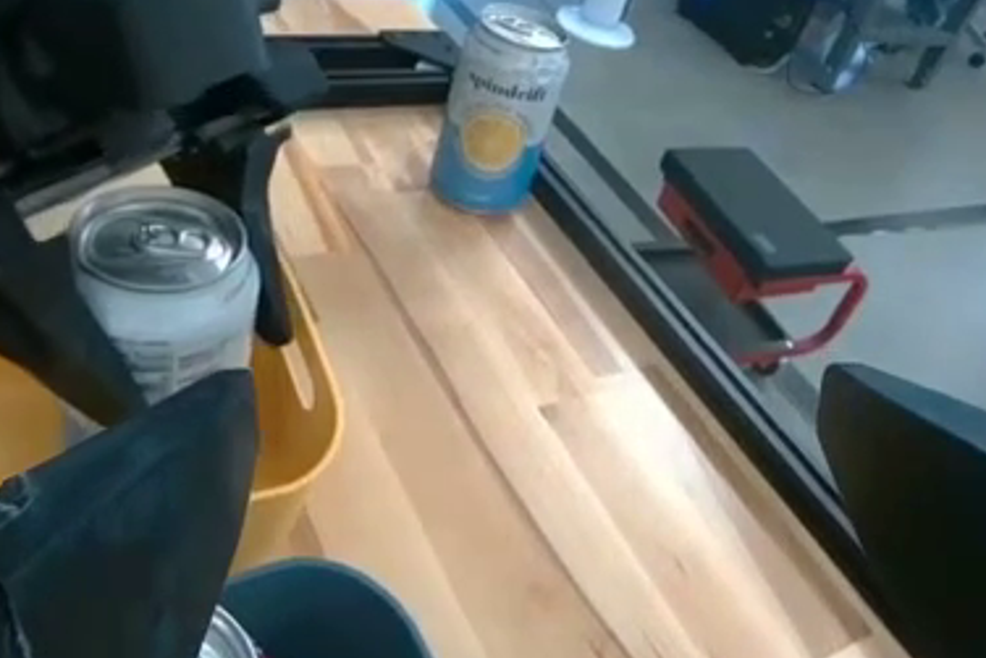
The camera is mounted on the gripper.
### In a horizontally mirrored copy of this shot, the silver can at <166, 268> sits on which side of the soda can at <512, 72>, right or left?
right

### A lid slides in horizontally and hides the silver can at <166, 268> only after hiding the soda can at <512, 72>. From which side of the image does it enter: right or left?
right

### A robot ignoring depth compares the image sizes of the soda can at <512, 72> and the silver can at <166, 268>. Would it underestimate or overestimate the true size of the silver can at <166, 268> relative to the soda can at <512, 72>?
overestimate

